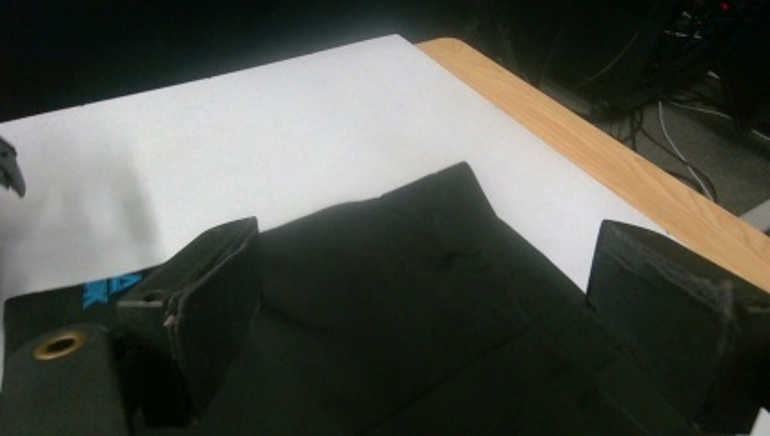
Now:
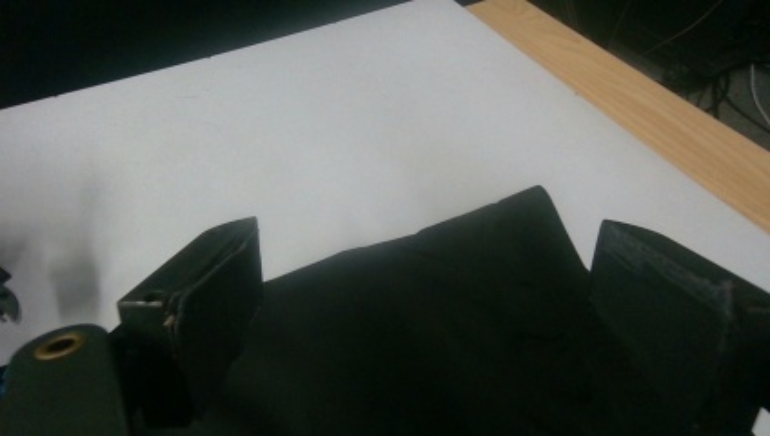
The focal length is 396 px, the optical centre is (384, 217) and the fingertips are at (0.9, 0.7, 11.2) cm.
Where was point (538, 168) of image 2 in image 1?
[467, 155]
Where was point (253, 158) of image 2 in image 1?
[252, 151]
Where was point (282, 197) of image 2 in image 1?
[277, 176]
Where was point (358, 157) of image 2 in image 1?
[334, 148]
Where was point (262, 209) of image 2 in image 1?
[262, 184]
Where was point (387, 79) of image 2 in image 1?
[354, 95]
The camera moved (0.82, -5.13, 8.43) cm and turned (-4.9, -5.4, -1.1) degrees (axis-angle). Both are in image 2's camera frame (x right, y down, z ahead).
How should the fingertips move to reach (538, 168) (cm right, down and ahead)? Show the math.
Match in image 1: (467, 155)
Lens distortion: small
Corrected for the turn = (467, 155) rotated by (4.9, 5.4, 1.1) degrees = (510, 120)
Parallax in y = 120 - 168 = -48 px
Pixels from centre = 120 - 217 = -97 px
Depth = (focal length · move down - pixels from centre · move ahead) / parallax = (396 · (-5.13) - (-97) · 8.43) / (-48) = (-2031.48 - (-817.71)) / (-48) = -1213.77 / (-48) = 25.3 cm
Right of the camera = (x - centre x) · depth / focal length = (538 - 384) · 25.3 / 396 = 9.8 cm
Down from the camera = (y - centre y) · depth / focal length = (168 - 217) · 25.3 / 396 = -3.1 cm
From the fingertips = (right, down, depth) - fingertips = (9.8, -3.1, 25.3) - (0.9, 0.7, 11.2) = (8.9, -3.8, 14.1) cm
Would closing now pinch that exact spot? no
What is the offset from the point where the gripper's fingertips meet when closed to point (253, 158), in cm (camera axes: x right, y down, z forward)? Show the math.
Match in image 1: (252, 151)
Lens distortion: small
Corrected for the turn = (252, 151) rotated by (4.9, 5.4, 1.1) degrees = (292, 116)
Parallax in y = 116 - 158 = -42 px
Pixels from centre = 116 - 217 = -101 px
Depth = (focal length · move down - pixels from centre · move ahead) / parallax = (396 · (-5.13) - (-101) · 8.43) / (-42) = (-2031.48 - (-851.43)) / (-42) = -1180.05 / (-42) = 28.1 cm
Right of the camera = (x - centre x) · depth / focal length = (253 - 384) · 28.1 / 396 = -9.3 cm
Down from the camera = (y - centre y) · depth / focal length = (158 - 217) · 28.1 / 396 = -4.2 cm
From the fingertips = (right, down, depth) - fingertips = (-9.3, -4.2, 28.1) - (0.9, 0.7, 11.2) = (-10.2, -4.9, 16.9) cm
Would closing now pinch that exact spot? no
